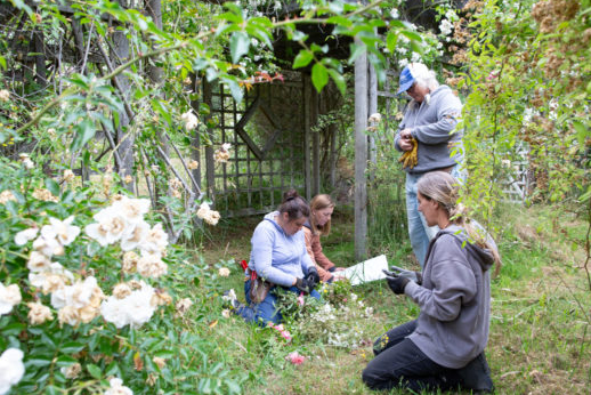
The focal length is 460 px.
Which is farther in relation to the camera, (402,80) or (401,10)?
(401,10)

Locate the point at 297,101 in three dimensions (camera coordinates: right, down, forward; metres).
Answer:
(0.02, -1.56, 7.56)

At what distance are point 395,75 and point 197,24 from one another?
8.61 ft

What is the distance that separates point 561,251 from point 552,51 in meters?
3.78

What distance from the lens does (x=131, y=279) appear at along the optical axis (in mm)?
1162

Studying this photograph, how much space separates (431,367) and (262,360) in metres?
0.82

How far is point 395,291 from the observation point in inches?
98.1

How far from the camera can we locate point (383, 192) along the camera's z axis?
4.84m

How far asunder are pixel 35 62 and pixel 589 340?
13.0 ft

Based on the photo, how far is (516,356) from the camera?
99.4 inches

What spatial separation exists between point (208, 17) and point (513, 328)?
10.3ft

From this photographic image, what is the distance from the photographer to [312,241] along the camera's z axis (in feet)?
13.3

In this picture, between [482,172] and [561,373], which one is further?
[561,373]

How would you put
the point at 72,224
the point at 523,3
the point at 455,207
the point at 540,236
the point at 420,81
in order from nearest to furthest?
the point at 72,224, the point at 523,3, the point at 455,207, the point at 420,81, the point at 540,236

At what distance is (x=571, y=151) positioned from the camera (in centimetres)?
134

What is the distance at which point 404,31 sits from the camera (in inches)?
39.0

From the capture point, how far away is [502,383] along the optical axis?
2.30 meters

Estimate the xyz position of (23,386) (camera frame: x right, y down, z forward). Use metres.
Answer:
(-0.55, 0.38, 0.90)

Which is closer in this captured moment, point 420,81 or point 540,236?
point 420,81

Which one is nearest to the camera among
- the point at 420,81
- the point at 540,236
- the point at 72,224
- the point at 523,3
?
the point at 72,224

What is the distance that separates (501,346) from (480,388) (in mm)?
532

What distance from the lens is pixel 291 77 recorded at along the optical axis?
7.40 meters

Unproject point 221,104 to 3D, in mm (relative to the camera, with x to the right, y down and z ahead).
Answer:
(-1017, -1281, 6420)
